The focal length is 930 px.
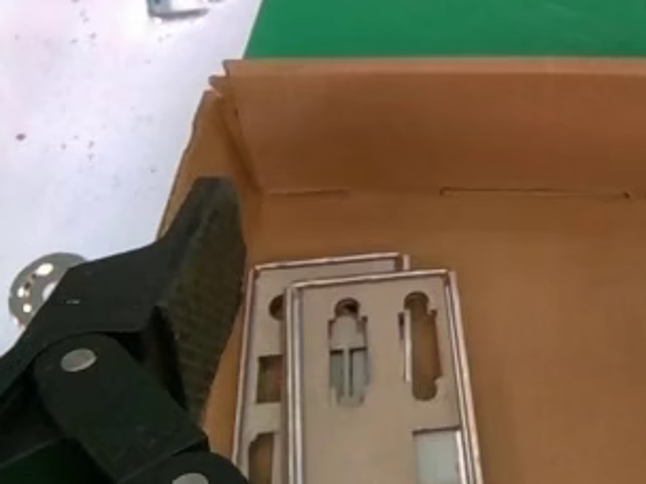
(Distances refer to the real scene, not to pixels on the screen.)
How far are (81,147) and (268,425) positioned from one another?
10.64 inches

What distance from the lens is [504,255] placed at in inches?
10.49

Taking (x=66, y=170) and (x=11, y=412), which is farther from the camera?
(x=66, y=170)

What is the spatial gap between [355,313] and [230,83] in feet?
0.235

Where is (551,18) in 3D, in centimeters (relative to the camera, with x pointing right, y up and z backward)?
(8.2, 8.0, -31.9)

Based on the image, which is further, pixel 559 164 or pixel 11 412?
pixel 559 164

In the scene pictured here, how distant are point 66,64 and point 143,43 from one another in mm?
41

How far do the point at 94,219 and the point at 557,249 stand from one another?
0.254m

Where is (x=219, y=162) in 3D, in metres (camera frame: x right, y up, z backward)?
(-0.028, 0.023, -0.264)

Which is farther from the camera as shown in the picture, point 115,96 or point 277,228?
point 115,96

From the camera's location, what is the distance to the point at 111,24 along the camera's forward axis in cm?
52.6

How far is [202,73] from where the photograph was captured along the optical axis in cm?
48.9

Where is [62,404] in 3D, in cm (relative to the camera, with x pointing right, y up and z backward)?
(-2.8, -1.8, -10.9)

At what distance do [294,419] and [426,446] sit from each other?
3.5 centimetres

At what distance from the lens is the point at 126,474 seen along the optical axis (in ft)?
0.319

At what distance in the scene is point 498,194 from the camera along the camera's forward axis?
27.8 cm

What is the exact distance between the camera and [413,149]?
0.267m

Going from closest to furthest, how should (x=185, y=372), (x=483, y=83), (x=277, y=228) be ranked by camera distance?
(x=185, y=372) → (x=483, y=83) → (x=277, y=228)

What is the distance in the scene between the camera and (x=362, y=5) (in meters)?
0.338

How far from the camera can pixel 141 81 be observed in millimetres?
496

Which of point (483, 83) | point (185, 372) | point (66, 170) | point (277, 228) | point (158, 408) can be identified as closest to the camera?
point (158, 408)

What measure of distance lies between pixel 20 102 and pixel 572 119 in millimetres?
344

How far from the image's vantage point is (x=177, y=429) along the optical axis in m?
0.103
